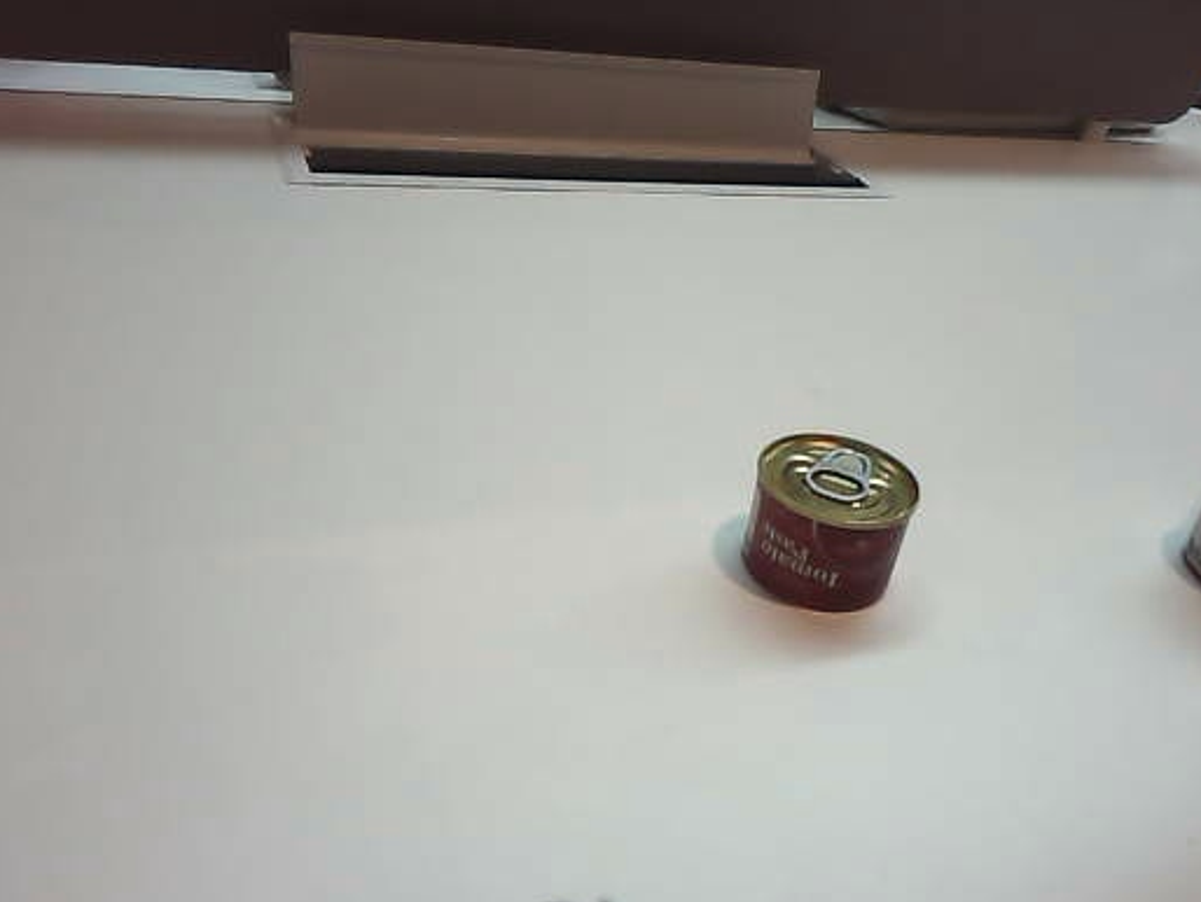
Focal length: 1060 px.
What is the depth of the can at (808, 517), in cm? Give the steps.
True size ≈ 4.9 cm
Endpoints: (752, 503), (899, 540)
Size in pixels = √((899 − 752)² + (540 − 503)²) = 152 px
Distance from the camera = focal length × true size ÷ size in pixels = 1060 × 4.9 ÷ 152 = 34.2 cm
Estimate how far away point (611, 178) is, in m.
0.690
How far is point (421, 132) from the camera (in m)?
0.709
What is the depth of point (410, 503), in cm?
36.8
